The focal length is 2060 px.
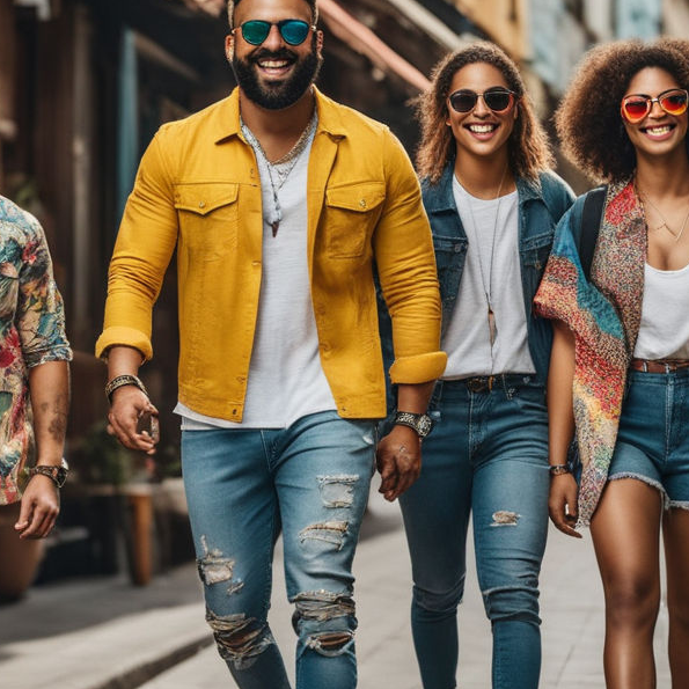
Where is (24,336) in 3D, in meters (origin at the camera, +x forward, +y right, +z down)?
(5.46, -0.85, -0.02)

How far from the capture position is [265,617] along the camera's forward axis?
512 cm

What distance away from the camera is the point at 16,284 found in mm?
5398

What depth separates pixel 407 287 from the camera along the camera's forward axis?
514cm

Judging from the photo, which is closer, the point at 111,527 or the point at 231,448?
the point at 231,448

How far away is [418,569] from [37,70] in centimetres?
778

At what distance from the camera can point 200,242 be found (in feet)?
16.4

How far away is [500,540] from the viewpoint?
18.1 feet

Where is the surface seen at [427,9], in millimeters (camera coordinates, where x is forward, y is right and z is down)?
(18469, 744, -2989)

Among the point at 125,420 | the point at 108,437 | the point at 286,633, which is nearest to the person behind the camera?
the point at 125,420

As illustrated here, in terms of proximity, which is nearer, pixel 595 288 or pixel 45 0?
pixel 595 288

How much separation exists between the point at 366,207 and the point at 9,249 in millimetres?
996

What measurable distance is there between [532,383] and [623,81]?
33.4 inches

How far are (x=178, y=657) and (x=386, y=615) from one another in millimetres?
1765

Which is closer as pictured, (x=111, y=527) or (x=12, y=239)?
(x=12, y=239)

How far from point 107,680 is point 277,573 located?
453 centimetres

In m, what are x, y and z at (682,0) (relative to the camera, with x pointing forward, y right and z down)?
(55.80, 9.09, -9.25)

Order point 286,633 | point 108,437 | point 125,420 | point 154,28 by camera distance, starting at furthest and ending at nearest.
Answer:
1. point 154,28
2. point 108,437
3. point 286,633
4. point 125,420

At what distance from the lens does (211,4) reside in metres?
9.07

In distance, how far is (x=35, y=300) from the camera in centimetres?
547

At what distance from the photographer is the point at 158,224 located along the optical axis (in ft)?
16.7

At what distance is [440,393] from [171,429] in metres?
9.34

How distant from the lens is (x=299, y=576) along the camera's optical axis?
4906 mm
